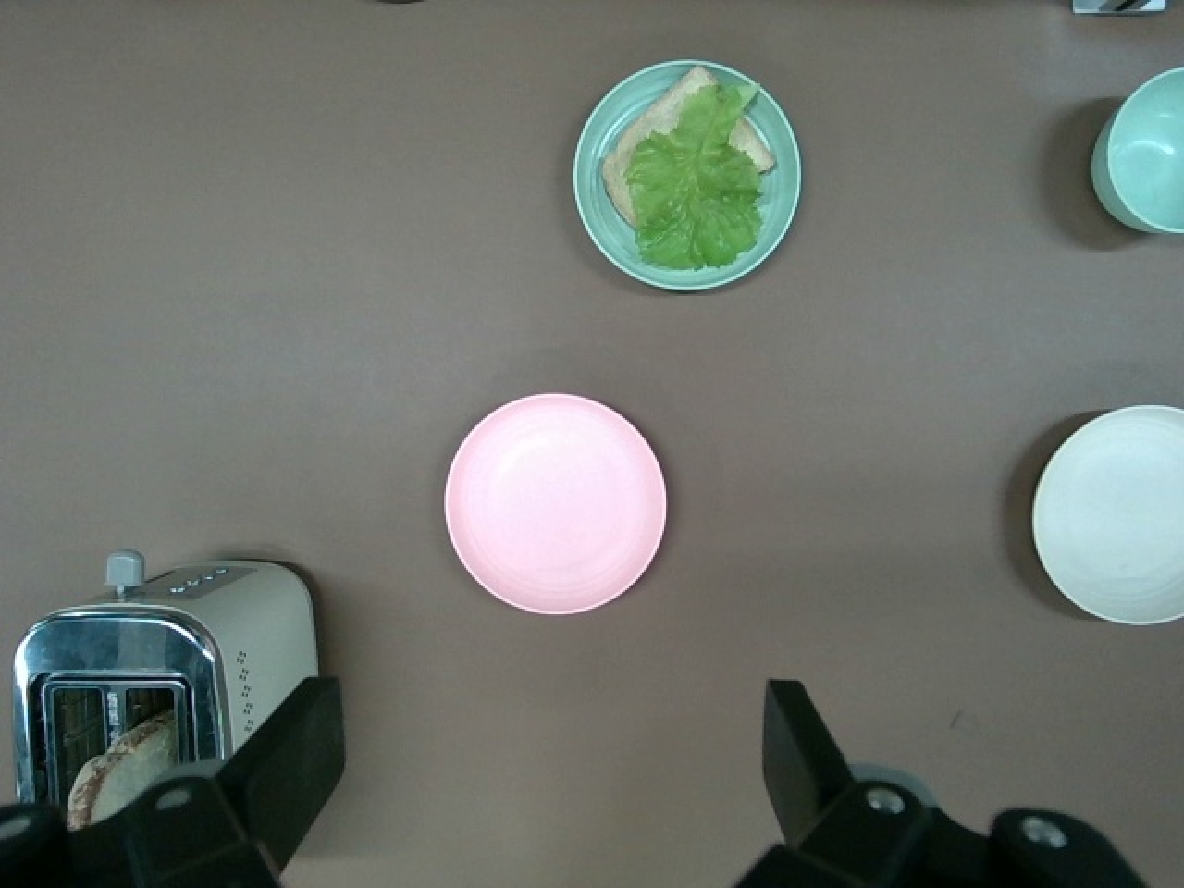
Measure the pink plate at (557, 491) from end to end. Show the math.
Real span ≈ 19.8 cm
Opposite edges: (555, 394), (555, 613)
Span in the image = 613 - 394 = 219 px
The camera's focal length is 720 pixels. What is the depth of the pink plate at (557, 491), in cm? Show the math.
Depth = focal length * real span / span in the image = 720 * 19.8 / 219 = 65.1 cm
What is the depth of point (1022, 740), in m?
0.67
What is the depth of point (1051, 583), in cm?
66.3
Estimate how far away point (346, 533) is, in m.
0.67
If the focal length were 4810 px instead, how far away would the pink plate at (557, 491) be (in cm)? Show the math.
Depth = focal length * real span / span in the image = 4810 * 19.8 / 219 = 434.9 cm
